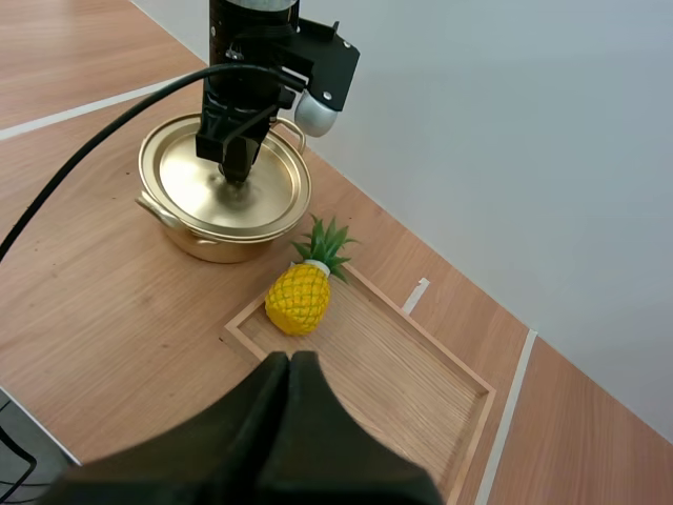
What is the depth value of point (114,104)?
50.4 centimetres
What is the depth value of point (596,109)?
38.9 centimetres
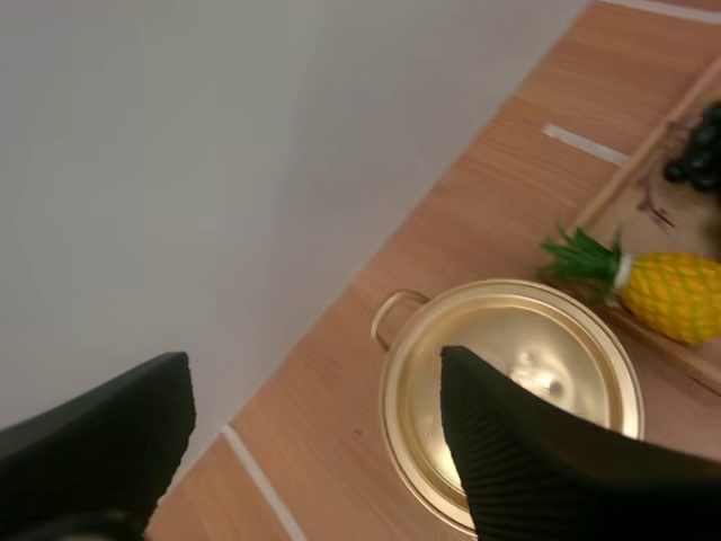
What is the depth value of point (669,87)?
39.9 centimetres
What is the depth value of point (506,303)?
32.1 centimetres
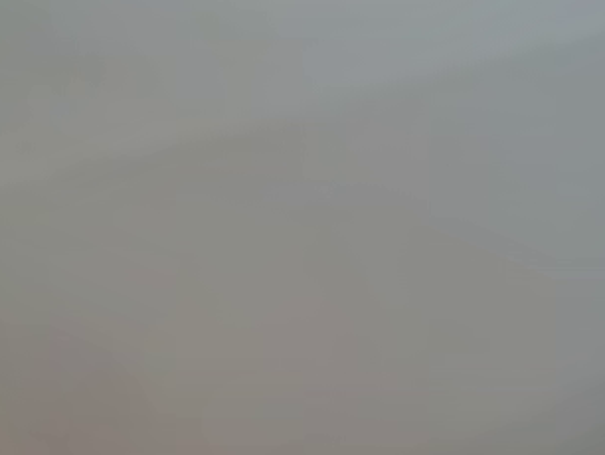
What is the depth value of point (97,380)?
44.5 centimetres
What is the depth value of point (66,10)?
32.7 centimetres
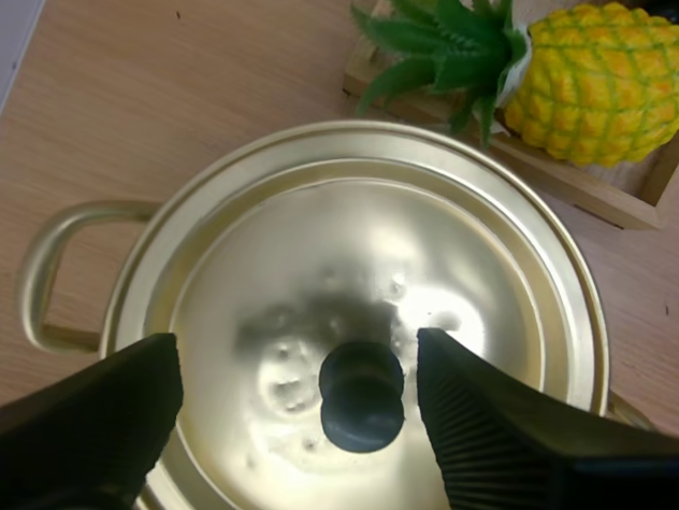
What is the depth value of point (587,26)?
14.2 centimetres
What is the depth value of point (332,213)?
14.2 centimetres
